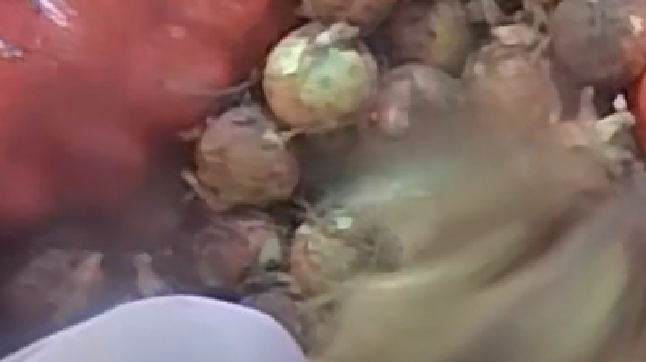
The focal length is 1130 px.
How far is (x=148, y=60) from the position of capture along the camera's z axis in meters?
0.901

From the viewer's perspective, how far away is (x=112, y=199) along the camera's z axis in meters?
0.892

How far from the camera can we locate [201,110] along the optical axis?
914 millimetres

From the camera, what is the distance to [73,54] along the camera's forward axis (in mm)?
877

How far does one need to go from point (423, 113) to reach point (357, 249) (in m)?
0.138

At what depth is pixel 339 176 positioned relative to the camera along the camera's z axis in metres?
0.944

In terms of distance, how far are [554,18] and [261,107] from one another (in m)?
0.248

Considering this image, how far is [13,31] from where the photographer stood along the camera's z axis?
0.867m

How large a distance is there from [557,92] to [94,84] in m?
0.371

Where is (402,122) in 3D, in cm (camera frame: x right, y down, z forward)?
(6.6, -4.9, 93.2)

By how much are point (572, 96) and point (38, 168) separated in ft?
1.411

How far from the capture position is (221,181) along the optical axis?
0.906 meters

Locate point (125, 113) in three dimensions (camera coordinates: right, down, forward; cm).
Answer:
(-15.2, -5.3, 89.5)

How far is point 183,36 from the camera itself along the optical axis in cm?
92.7

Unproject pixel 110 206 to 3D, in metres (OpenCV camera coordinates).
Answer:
(-0.161, 0.018, 0.892)

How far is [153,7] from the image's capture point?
2.982ft

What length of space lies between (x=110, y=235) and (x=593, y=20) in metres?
0.409

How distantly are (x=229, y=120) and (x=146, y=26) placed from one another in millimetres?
98
